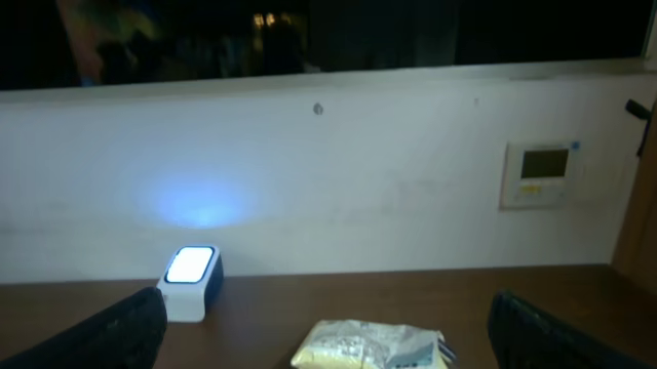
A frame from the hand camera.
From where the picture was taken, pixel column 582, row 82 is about 0.569 meters away.
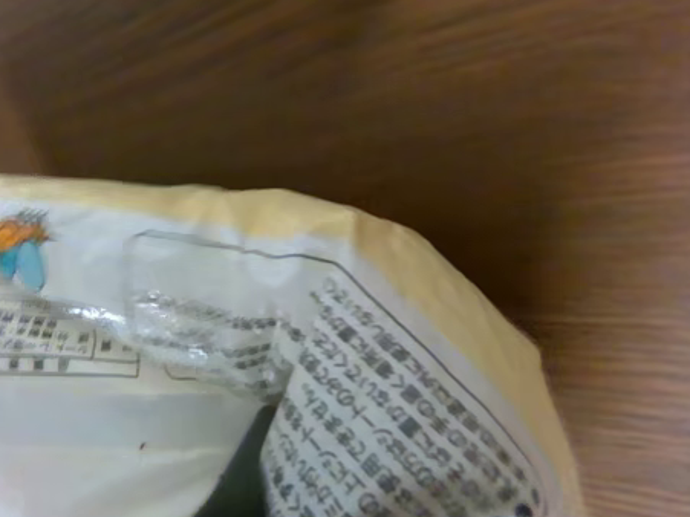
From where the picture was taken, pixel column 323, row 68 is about 0.098 meters away.
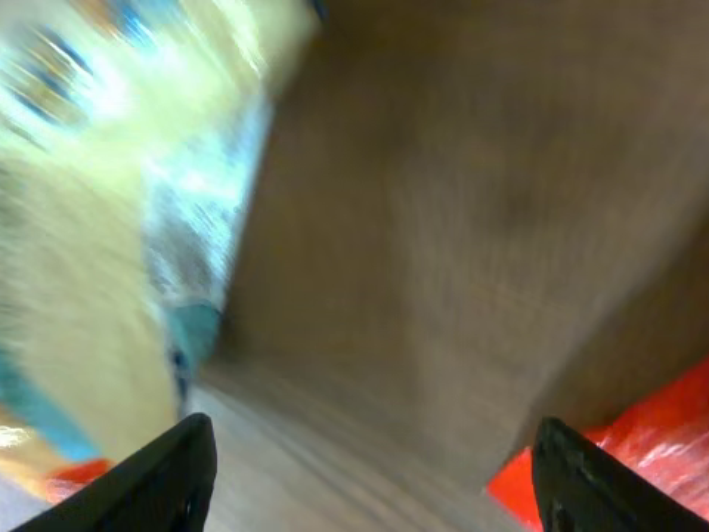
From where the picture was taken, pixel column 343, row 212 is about 0.165 meters away.
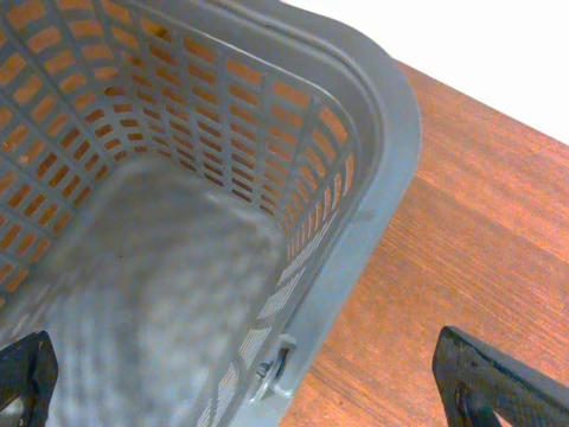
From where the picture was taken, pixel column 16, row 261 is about 0.365 meters away.
